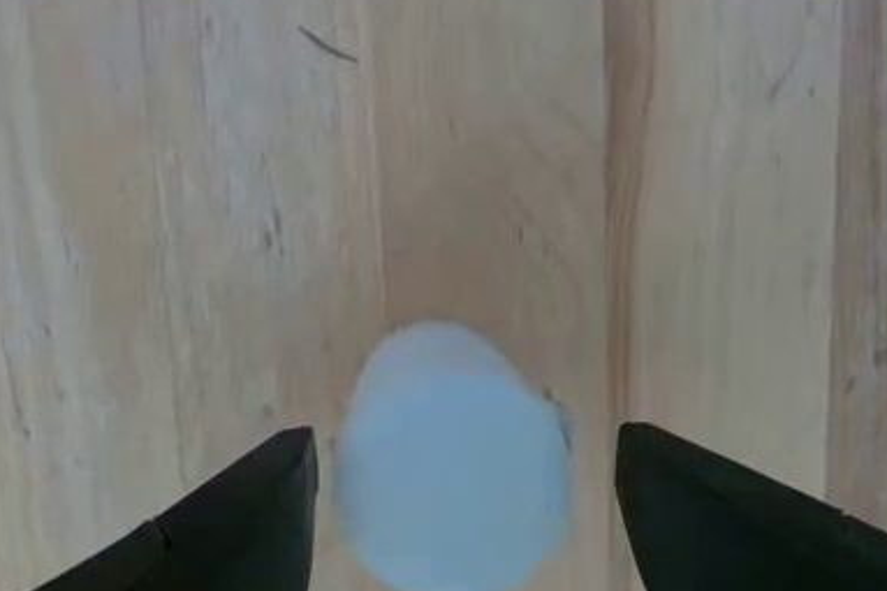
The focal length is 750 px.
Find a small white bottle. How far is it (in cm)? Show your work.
Position in the image: (455, 462)
Endpoints: (336, 462), (573, 462)
Span in the image = 573 - 336 = 237 px
Actual span ~ 3.2 cm
Distance = focal length * actual span / span in the image = 750 * 3.2 / 237 = 10.1 cm
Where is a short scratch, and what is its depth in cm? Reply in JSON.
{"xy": [325, 45], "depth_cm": 15.0}
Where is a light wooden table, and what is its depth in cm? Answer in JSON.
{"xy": [1, 170], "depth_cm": 15.6}
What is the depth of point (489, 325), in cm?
15.8
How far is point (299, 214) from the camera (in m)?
0.156
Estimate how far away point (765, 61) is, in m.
0.149
